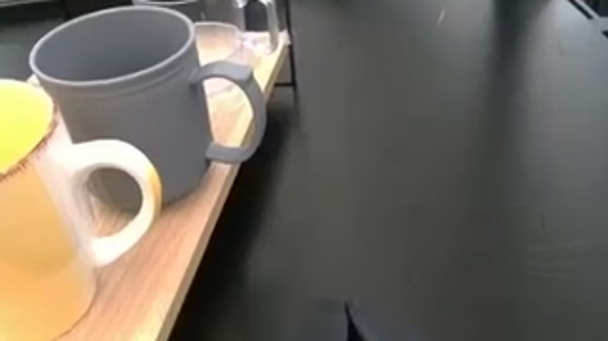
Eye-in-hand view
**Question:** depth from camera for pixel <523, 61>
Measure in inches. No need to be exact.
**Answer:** 21 inches.

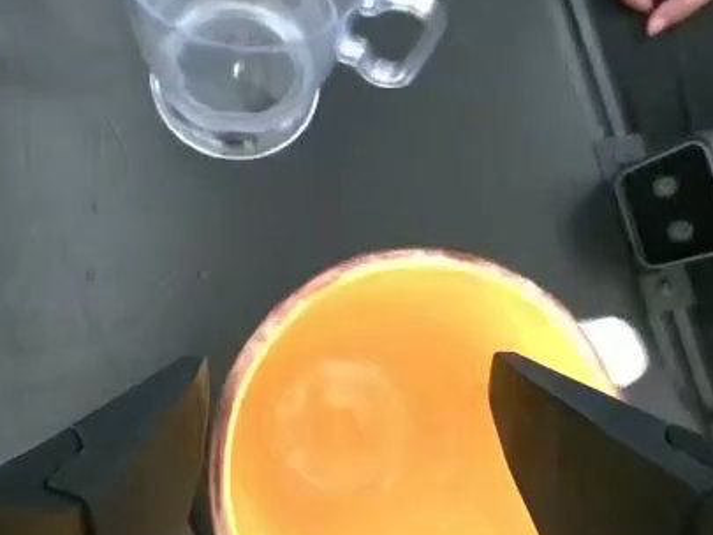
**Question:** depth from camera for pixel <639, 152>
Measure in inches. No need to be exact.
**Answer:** 10 inches.

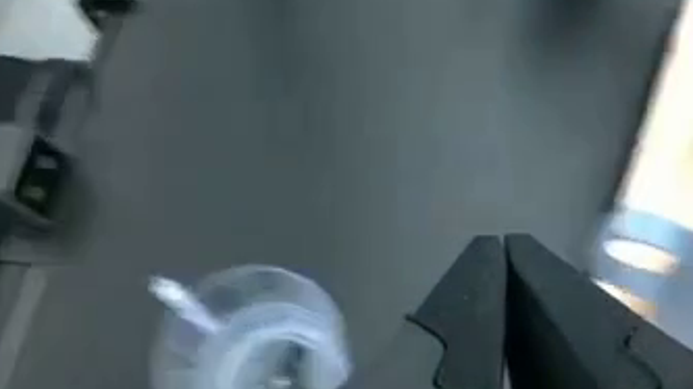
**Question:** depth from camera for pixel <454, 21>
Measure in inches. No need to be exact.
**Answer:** 17 inches.

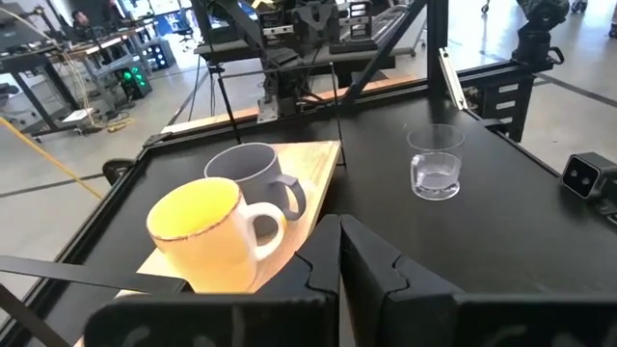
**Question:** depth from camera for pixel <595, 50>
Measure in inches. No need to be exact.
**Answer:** 118 inches.

